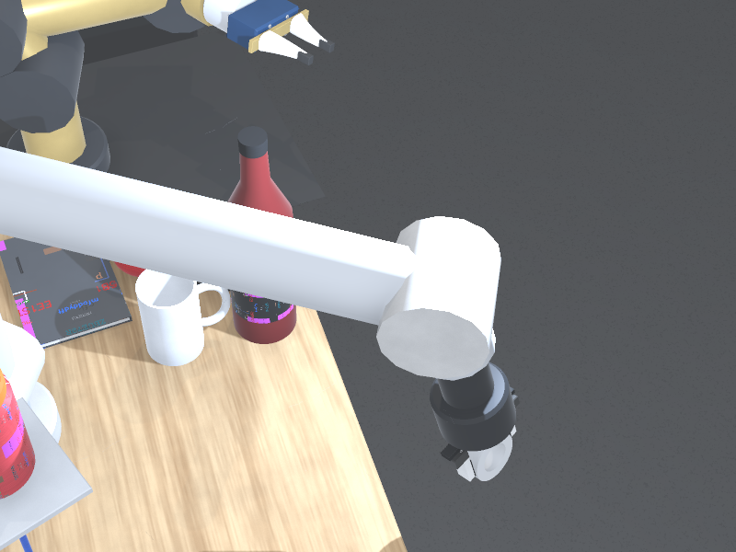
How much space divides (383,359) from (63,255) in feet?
3.527

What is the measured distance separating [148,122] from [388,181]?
118.3 centimetres

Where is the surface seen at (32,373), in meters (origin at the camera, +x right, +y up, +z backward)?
(-0.352, -0.103, -1.280)

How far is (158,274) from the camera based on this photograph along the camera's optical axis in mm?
1390

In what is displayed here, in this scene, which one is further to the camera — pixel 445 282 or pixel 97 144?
pixel 97 144

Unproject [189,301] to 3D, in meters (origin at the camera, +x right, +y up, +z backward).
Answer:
(-0.198, -0.028, -1.350)

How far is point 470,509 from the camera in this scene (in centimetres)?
227.0

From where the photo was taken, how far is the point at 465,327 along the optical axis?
3.244 feet

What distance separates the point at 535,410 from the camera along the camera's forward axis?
2415 mm

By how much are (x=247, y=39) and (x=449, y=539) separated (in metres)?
1.100

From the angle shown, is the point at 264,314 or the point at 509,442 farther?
the point at 264,314

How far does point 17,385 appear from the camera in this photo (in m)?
1.252

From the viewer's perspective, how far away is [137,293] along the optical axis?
135.2 cm

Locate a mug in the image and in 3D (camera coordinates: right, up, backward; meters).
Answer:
[178, 323], at (-0.212, -0.053, -1.363)

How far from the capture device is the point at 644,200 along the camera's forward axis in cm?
279.5

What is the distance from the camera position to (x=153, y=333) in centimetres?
138.0

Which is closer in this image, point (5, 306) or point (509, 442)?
point (509, 442)

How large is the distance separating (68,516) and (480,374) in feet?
1.611
